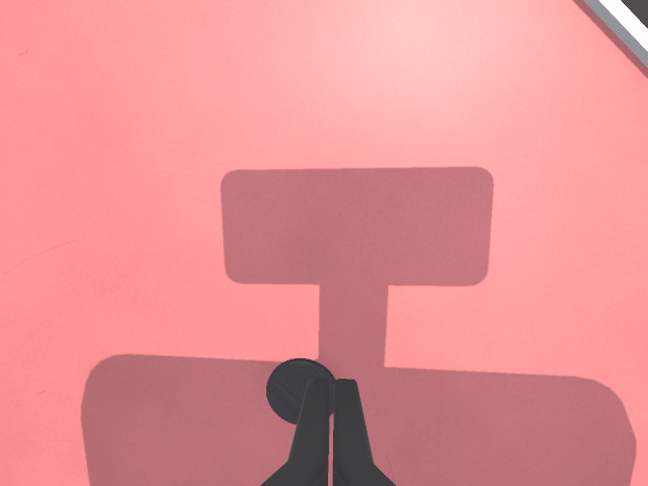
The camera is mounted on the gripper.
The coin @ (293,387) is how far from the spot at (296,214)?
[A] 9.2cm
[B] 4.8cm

[B]

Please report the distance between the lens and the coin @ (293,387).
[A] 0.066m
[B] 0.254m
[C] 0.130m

[C]

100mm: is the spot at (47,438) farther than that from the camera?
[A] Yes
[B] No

[A]

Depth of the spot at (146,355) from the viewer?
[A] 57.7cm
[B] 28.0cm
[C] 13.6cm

[C]

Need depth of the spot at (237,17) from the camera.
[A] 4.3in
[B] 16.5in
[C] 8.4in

[A]

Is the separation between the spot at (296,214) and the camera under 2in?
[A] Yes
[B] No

[B]

